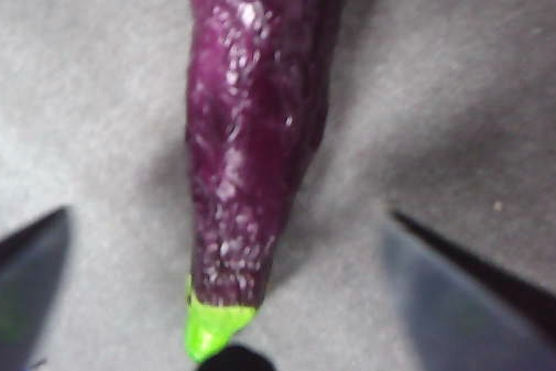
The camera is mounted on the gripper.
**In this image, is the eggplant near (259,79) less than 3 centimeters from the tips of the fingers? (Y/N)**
N

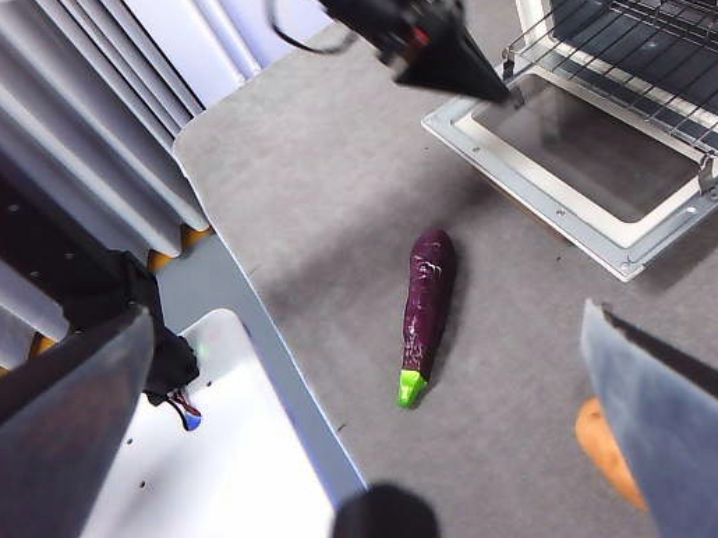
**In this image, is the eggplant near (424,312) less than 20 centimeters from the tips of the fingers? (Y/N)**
N

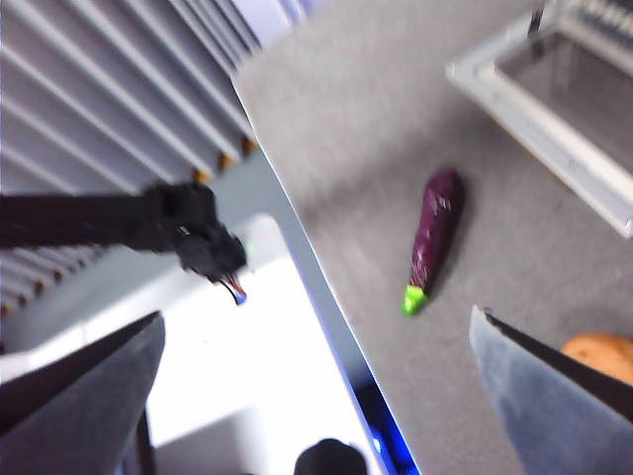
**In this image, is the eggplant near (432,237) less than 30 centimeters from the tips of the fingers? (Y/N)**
N

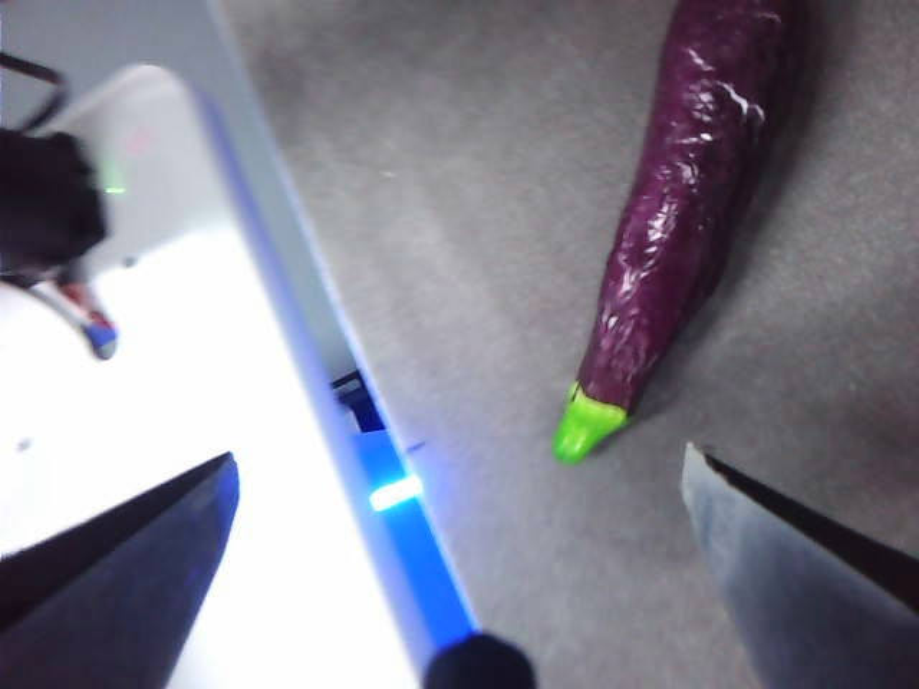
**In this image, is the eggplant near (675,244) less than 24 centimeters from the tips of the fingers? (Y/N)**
Y

